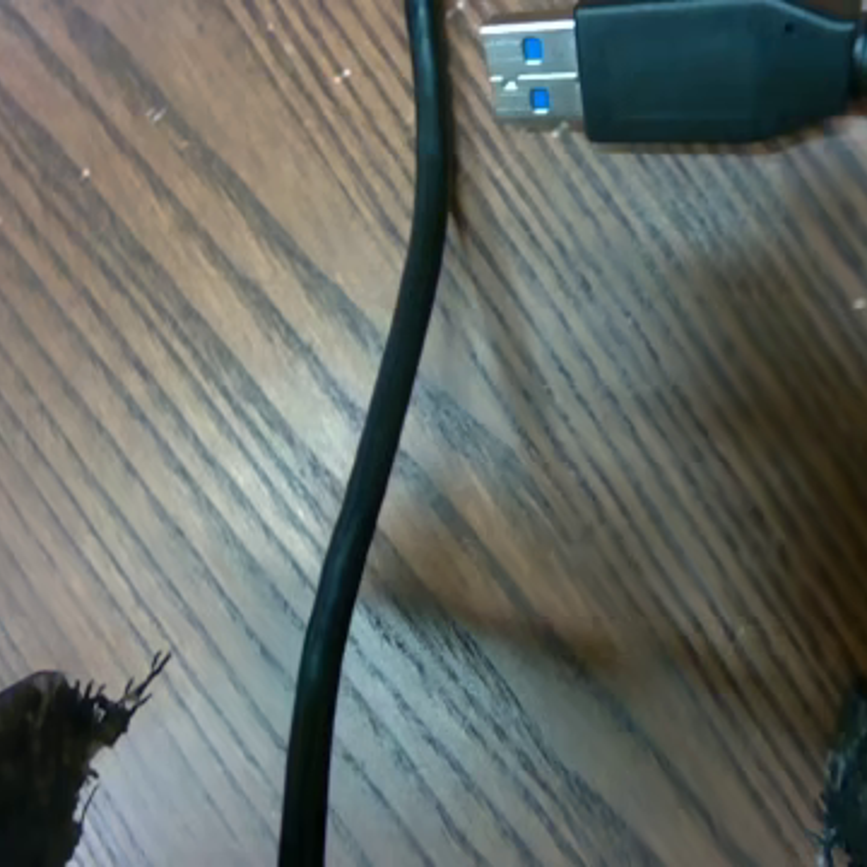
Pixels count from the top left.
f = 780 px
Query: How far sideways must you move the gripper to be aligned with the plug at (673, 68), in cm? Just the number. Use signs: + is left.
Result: -2
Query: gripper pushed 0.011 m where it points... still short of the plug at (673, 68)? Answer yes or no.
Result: yes
